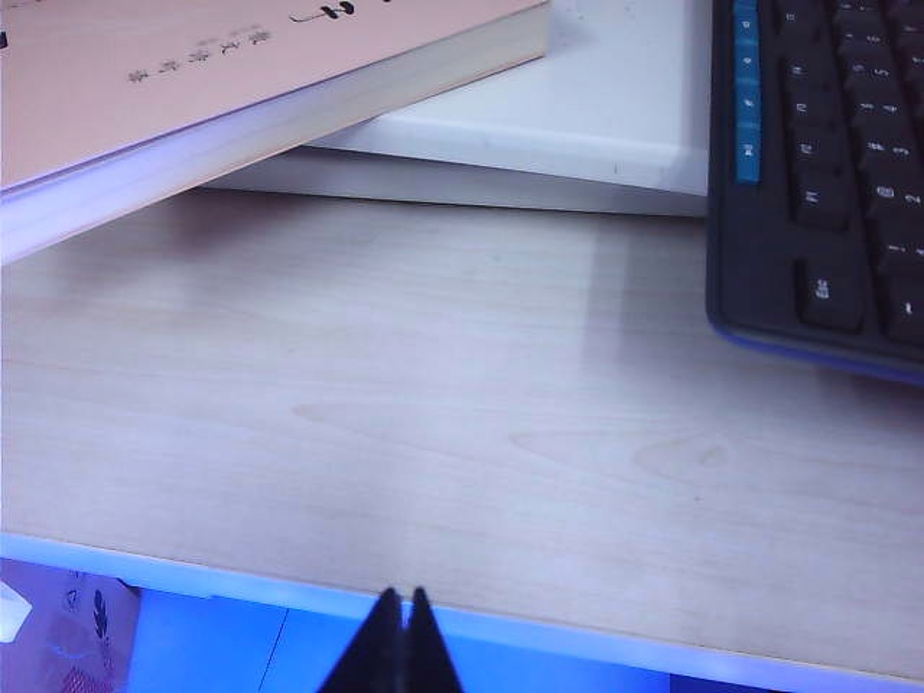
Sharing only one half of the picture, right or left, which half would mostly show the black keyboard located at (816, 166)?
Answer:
right
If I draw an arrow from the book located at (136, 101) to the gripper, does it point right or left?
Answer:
right
